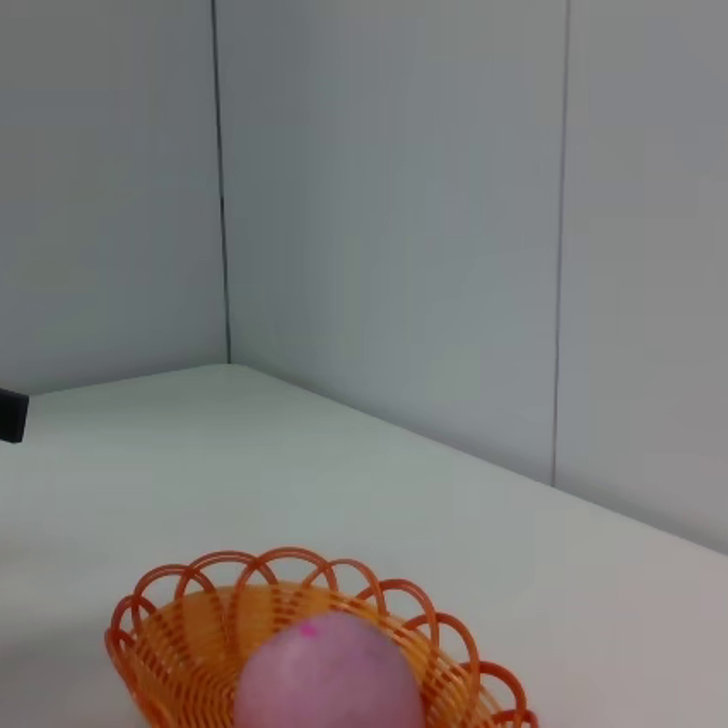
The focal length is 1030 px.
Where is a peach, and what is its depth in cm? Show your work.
Pixel: (330, 674)
Edge pixels: (243, 669), (410, 669)
Span in pixels = 410 - 243 = 167 px
Actual span ≈ 5.7 cm
Depth = focal length * actual span / span in pixels = 1030 * 5.7 / 167 = 35.2 cm
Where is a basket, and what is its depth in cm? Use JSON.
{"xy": [175, 609], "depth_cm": 43.6}
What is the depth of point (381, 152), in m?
0.735
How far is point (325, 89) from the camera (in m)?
0.783
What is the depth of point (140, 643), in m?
0.411
